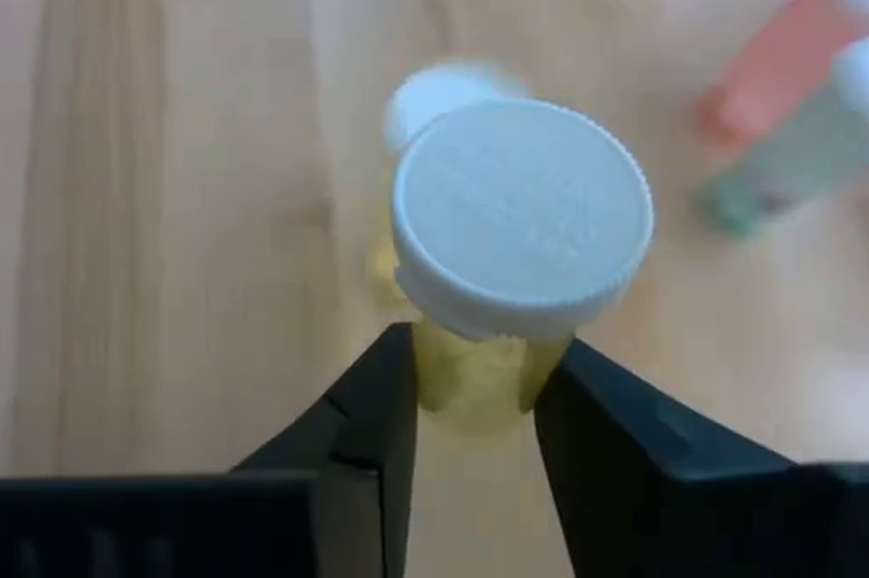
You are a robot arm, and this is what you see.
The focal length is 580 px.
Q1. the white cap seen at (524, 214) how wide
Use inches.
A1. around 1.1 in

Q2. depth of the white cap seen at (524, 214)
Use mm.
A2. around 59 mm

